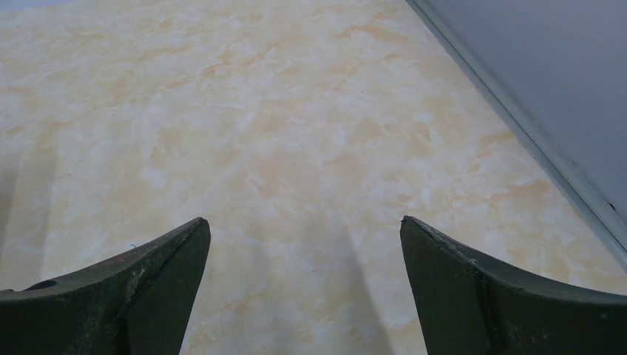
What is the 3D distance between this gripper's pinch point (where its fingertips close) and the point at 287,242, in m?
0.07

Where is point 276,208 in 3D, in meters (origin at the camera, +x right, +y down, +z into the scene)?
(-0.027, 0.021, 0.233)

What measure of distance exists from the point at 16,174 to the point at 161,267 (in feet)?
0.80

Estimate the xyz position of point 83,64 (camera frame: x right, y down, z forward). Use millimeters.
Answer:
(-234, -117, 322)

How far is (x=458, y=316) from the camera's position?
9.3 cm

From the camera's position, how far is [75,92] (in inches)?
11.85

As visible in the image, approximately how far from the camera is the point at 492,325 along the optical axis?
0.07 metres

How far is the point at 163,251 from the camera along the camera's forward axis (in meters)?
0.10

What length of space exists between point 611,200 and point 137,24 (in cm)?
49.3

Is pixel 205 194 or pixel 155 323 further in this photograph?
pixel 205 194

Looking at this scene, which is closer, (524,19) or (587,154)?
(587,154)

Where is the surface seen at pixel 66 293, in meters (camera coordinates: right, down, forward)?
(-0.049, 0.023, 0.063)

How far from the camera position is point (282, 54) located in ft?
1.08

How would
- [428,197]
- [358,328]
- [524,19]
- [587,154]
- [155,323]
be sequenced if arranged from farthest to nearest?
1. [524,19]
2. [587,154]
3. [428,197]
4. [358,328]
5. [155,323]

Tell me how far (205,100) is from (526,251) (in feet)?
0.93

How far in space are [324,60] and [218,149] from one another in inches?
5.69

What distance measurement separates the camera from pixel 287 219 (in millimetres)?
229

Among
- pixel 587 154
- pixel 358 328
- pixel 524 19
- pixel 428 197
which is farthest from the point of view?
pixel 524 19

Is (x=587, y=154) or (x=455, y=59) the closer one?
(x=587, y=154)

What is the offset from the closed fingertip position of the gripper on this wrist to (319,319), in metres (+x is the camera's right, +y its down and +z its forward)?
(0.008, 0.064, 0.044)

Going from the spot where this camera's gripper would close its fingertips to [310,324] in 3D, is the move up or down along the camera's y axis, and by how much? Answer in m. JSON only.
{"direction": "down", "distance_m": 0.066}

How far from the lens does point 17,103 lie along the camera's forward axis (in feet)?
0.96

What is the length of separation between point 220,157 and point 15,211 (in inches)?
5.99

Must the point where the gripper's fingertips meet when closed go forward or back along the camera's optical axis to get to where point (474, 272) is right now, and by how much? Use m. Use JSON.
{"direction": "back", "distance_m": 0.064}

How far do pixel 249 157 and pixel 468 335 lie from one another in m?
0.20

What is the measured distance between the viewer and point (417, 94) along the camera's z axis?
11.65 inches

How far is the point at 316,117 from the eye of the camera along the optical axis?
281 mm
